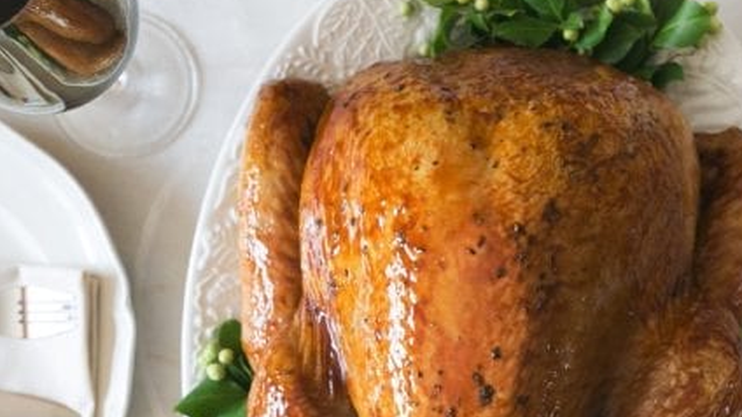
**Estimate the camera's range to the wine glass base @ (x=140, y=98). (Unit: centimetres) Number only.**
106.5

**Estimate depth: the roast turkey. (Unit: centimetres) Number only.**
86.3

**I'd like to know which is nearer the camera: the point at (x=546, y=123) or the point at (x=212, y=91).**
point at (x=546, y=123)

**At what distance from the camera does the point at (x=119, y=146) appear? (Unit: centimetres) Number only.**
106.3

